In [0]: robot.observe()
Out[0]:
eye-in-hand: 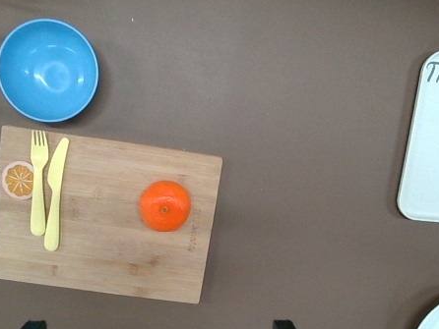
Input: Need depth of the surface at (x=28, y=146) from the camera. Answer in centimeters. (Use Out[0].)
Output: About 53.6 cm.
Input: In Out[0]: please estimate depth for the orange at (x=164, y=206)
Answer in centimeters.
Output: About 51.8 cm.
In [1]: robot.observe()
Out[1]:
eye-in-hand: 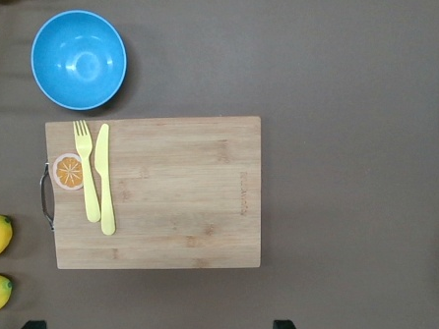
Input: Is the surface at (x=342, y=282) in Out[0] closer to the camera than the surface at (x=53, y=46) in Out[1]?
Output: No.
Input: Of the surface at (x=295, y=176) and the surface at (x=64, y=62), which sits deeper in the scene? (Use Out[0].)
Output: The surface at (x=295, y=176).
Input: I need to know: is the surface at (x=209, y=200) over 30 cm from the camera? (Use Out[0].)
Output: Yes.
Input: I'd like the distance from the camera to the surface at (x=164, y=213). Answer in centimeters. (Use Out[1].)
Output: About 58.9 cm.
